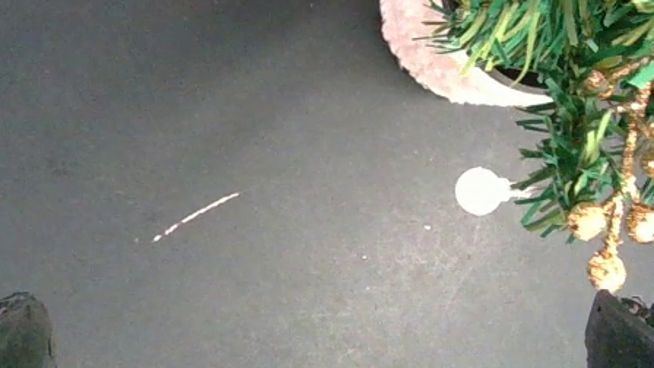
Along the approach direction, how far is the gold glittery ornament at (x=589, y=216) past the fingertips? [millimeters] A rough figure will do. Digits only.
33
Please check if the fingers are aligned to the gold glittery ornament at (x=589, y=216) within 32 mm.
nope
